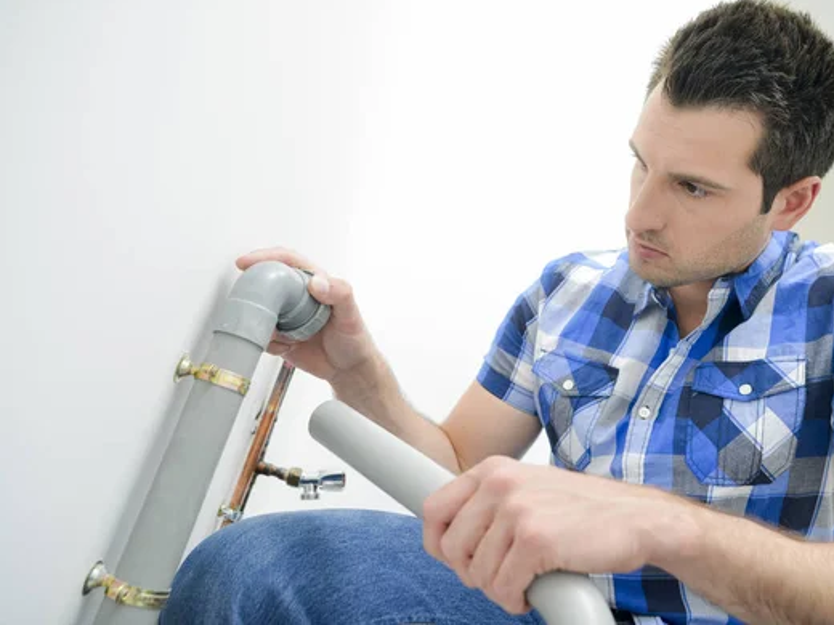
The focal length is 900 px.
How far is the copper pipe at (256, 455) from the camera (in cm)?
109.3
